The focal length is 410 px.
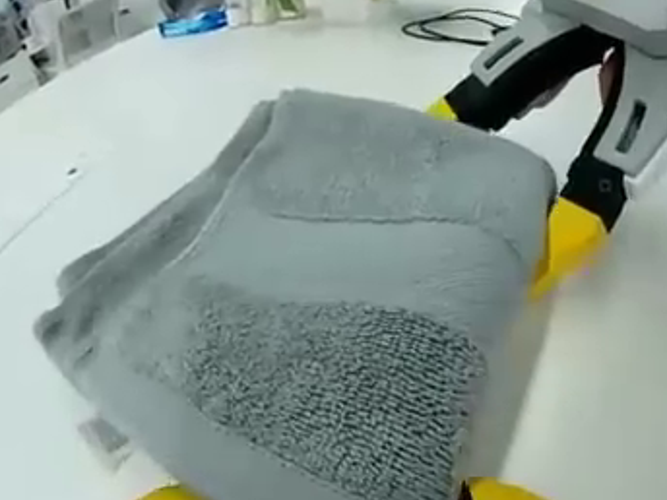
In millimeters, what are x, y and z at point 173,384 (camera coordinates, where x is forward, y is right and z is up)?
(107, -46, -37)

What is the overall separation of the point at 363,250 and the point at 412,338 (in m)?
0.043

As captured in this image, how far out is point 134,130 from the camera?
0.356m

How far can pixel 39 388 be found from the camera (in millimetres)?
155

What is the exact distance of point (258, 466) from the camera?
89 millimetres

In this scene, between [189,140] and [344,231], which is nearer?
[344,231]

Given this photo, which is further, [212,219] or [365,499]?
[212,219]

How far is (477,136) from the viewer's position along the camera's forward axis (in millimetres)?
179

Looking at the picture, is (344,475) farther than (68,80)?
No

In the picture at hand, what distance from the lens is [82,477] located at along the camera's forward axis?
0.404 ft

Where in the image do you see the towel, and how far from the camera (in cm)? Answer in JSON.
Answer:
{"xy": [315, 318], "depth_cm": 12.0}

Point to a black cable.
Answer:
[458,24]

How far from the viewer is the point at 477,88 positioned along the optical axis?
0.199 metres

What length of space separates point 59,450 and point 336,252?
0.477 feet

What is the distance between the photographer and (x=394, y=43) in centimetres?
49.9

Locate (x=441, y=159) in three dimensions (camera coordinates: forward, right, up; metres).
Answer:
(0.171, 0.046, 0.040)

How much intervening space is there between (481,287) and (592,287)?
9.6 centimetres

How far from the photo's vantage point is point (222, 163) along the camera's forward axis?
19.3cm

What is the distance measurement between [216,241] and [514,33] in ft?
0.608
